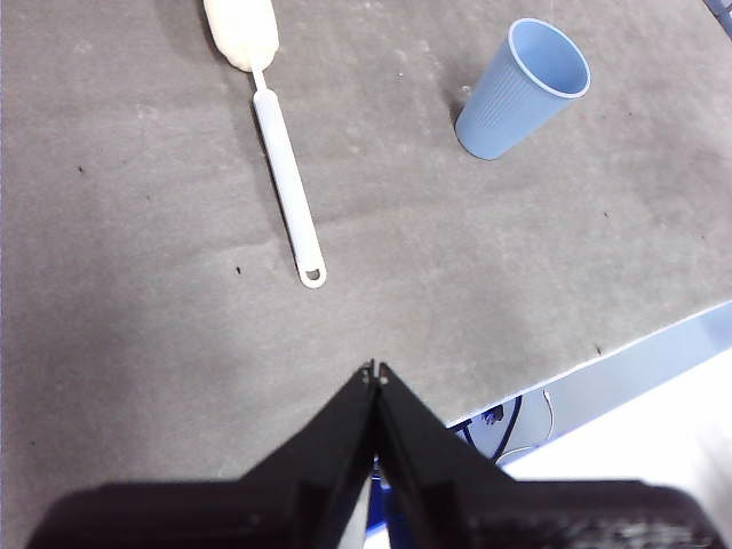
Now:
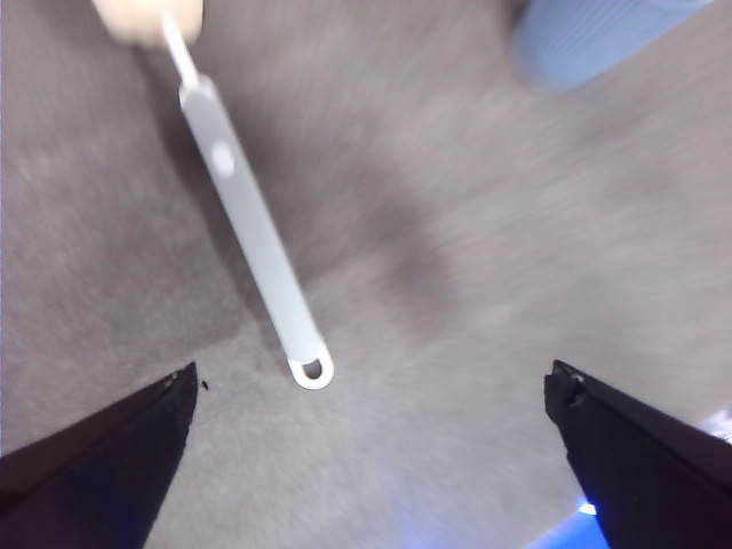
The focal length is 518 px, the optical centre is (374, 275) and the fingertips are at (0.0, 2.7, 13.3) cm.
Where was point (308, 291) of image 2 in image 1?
[314, 230]
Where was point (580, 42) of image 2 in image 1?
[495, 121]
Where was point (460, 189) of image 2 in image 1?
[414, 196]
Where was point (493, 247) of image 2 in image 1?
[432, 234]
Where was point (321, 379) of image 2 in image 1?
[318, 281]
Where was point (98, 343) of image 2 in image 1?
[170, 227]
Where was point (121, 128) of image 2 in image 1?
[207, 109]
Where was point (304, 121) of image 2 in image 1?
[323, 134]
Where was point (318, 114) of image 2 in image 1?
[332, 133]
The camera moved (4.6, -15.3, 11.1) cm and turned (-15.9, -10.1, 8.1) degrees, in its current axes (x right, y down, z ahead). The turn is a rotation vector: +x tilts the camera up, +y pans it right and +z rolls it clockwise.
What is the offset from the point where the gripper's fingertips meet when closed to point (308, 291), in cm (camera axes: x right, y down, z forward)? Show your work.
Match in image 1: (314, 230)
Lens distortion: small
With the camera's turn undone = (314, 230) rotated by (15.9, 10.1, -8.1) degrees = (388, 82)
Disparity in y = 82 - 291 = -209 px
Pixels from centre = 82 - 275 = -193 px
Depth = (focal length * move down - pixels from centre * move ahead) / disparity = (518 * (-15.3) - (-193) * 11.1) / (-209) = (-7925.4 - (-2142.3)) / (-209) = -5783.1 / (-209) = 27.7 cm
Right of the camera = (x - centre x) * depth / focal length = (308 - 374) * 27.7 / 518 = -3.5 cm
Down from the camera = (y - centre y) * depth / focal length = (291 - 275) * 27.7 / 518 = 0.9 cm
From the fingertips = (right, down, depth) - fingertips = (-3.5, 0.9, 27.7) - (0.0, 2.7, 13.3) = (-3.5, -1.8, 14.4) cm
If I closed now, would that point be between the fingertips? no
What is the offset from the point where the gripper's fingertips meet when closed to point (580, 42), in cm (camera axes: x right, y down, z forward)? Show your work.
Match in image 1: (495, 121)
Lens distortion: small
With the camera's turn undone = (495, 121) rotated by (15.9, 10.1, -8.1) degrees = (583, -98)
Disparity in y = -98 - 42 = -140 px
Pixels from centre = -98 - 275 = -373 px
Depth = (focal length * move down - pixels from centre * move ahead) / disparity = (518 * (-15.3) - (-373) * 11.1) / (-140) = (-7925.4 - (-4140.3)) / (-140) = -3785.1 / (-140) = 27.0 cm
Right of the camera = (x - centre x) * depth / focal length = (580 - 374) * 27.0 / 518 = 10.7 cm
Down from the camera = (y - centre y) * depth / focal length = (42 - 275) * 27.0 / 518 = -12.1 cm
From the fingertips = (right, down, depth) - fingertips = (10.7, -12.1, 27.0) - (0.0, 2.7, 13.3) = (10.7, -14.8, 13.7) cm
If I closed now, would that point be between the fingertips? no
